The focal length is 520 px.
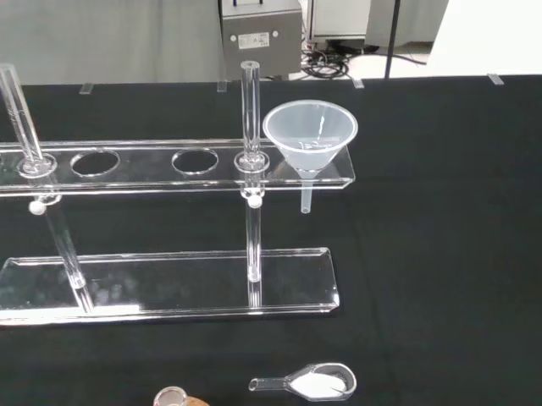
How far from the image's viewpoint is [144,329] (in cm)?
58.1

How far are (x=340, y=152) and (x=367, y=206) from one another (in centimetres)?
23.9

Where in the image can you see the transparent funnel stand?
[169, 284]

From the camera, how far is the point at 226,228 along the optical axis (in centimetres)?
70.8

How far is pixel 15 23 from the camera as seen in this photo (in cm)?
137.3

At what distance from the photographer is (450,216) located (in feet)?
2.412

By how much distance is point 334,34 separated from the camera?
8.087 ft

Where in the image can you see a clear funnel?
[310, 137]

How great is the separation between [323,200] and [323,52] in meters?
2.036

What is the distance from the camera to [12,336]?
57.2cm

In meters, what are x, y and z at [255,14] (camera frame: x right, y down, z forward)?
(-0.058, -0.603, 1.653)

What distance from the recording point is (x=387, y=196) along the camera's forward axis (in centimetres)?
76.6

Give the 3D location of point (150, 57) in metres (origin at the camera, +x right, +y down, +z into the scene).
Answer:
(-0.374, -0.447, 1.579)

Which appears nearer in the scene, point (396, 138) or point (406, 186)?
point (406, 186)

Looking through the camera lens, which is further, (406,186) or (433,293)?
(406,186)

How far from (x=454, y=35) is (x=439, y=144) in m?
0.730

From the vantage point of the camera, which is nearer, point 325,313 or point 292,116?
point 292,116

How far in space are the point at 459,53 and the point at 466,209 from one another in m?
0.895

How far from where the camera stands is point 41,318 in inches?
23.21
